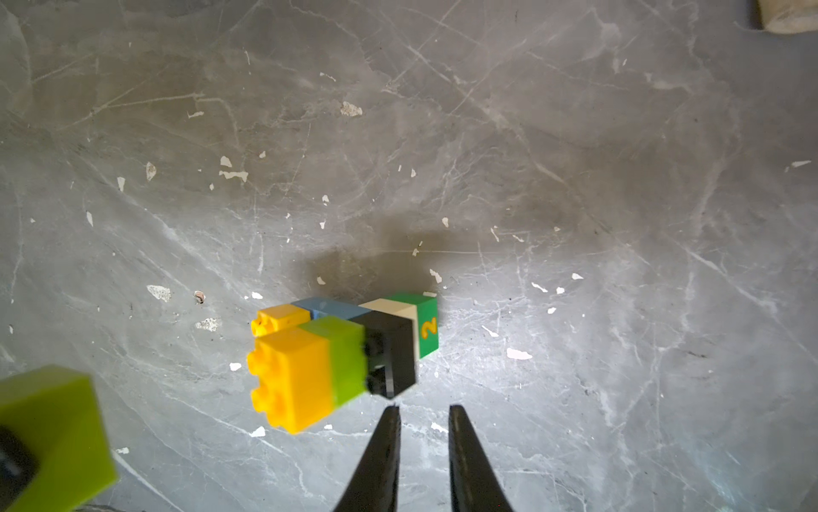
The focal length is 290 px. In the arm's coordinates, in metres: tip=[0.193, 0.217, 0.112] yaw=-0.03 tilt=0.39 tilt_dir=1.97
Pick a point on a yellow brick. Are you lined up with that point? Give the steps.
Yellow brick: pixel (288, 359)
Going straight down, the gripper lands at: (446, 316)
Offset right in the picture ≈ -0.054 m
Offset up in the picture ≈ 0.010 m, ignoring height (the point only appears below the landing spot because of the viewpoint)
Picture right, in the arm's axes = (cos(yaw), sin(yaw)) = (cos(-0.03), sin(-0.03)) = (1.000, -0.030)
Picture up, in the arm's axes = (-sin(yaw), cos(yaw)) = (0.030, 1.000)
Move = offset right · picture right + offset up · picture up = -0.054 · (1.000, -0.030) + 0.010 · (0.030, 1.000) = (-0.054, 0.012) m
Target = tip + move = (0.193, 0.217) + (-0.054, 0.012) = (0.139, 0.229) m
Length of the move = √((-0.054)² + 0.012²) = 0.055 m
Lined up (within 0.02 m)? 0.055 ≥ 0.02, so no
